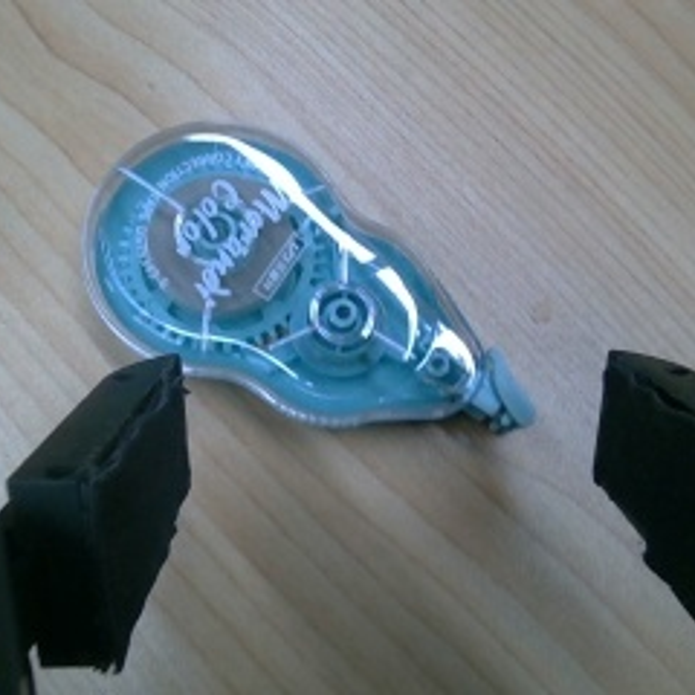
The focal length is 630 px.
Could a parallel gripper set to 2 centimetres close around the teal correction tape roller at [288, 285]? (Y/N)
N

What's the depth of the teal correction tape roller at [288, 285] in this frame? Say it as you would aloud.
Twelve centimetres

